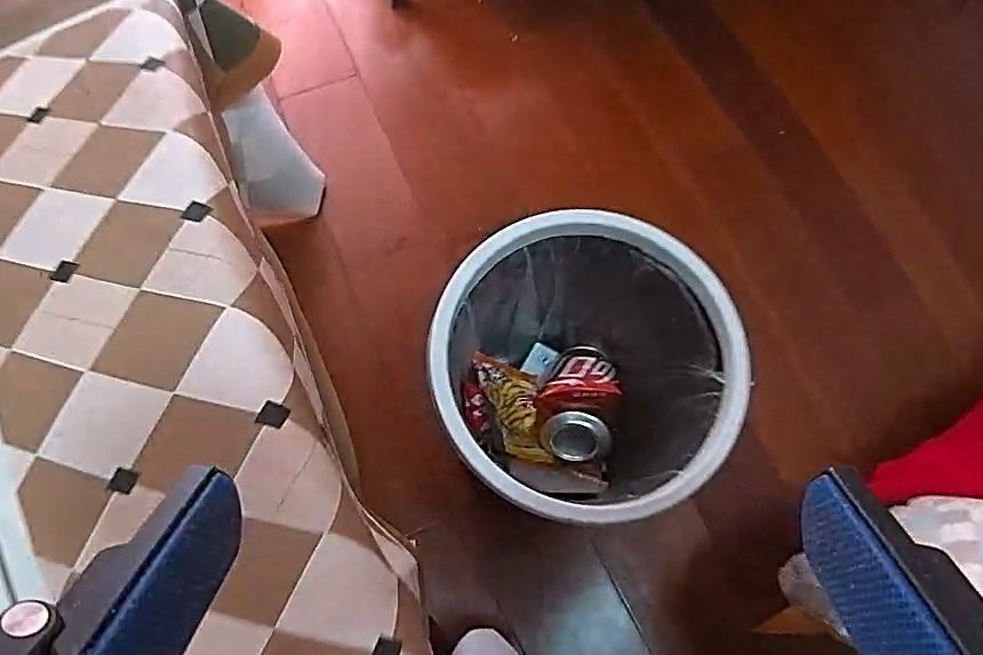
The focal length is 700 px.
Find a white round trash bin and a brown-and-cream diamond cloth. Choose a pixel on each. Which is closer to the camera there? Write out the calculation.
White round trash bin: at (468, 295), depth ≈ 53.6 cm
Brown-and-cream diamond cloth: at (79, 318), depth ≈ 30.6 cm
Depths: 30.6 < 53.6
Closer to the camera: brown-and-cream diamond cloth
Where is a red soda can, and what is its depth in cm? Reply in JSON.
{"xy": [582, 404], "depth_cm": 65.4}
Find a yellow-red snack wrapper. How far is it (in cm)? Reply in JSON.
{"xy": [508, 415], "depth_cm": 61.8}
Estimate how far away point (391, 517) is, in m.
0.697
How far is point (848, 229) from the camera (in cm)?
95.1
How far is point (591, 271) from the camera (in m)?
0.616
